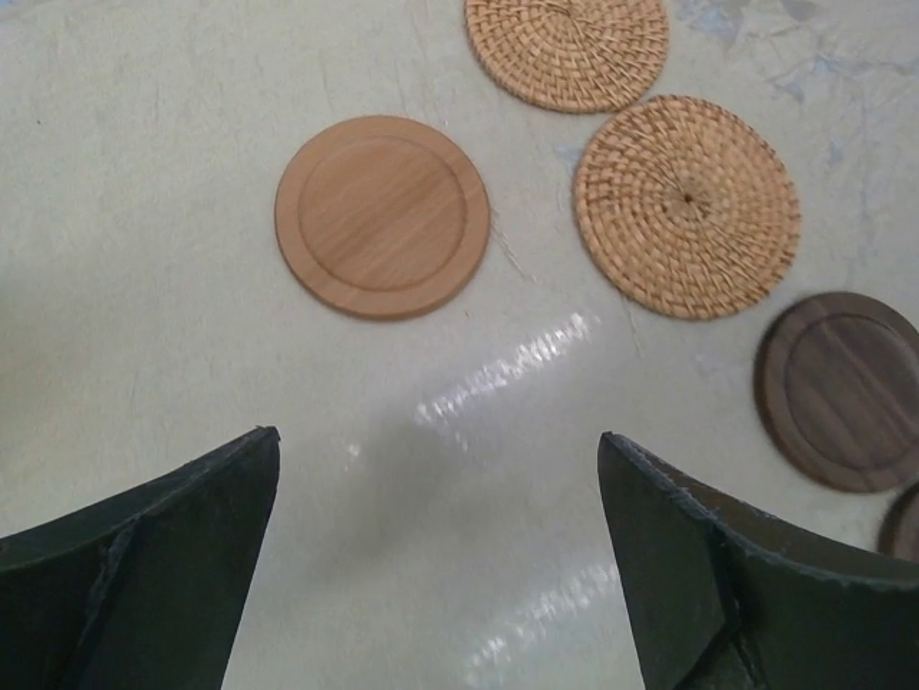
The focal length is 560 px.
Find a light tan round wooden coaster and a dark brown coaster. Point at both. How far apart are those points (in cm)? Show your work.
Light tan round wooden coaster: at (381, 207), depth ≈ 23.9 cm
Dark brown coaster: at (837, 367), depth ≈ 24.8 cm
Difference across the image ≈ 21.3 cm
Depth difference = 24.8 − 23.9 = 0.9 cm
Straight-line distance = √(difference across the image² + depth difference²) = √(21.3² + 0.9²) = 21.3 cm
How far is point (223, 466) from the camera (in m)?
0.113
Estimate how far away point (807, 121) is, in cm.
27.6
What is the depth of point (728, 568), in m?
0.077
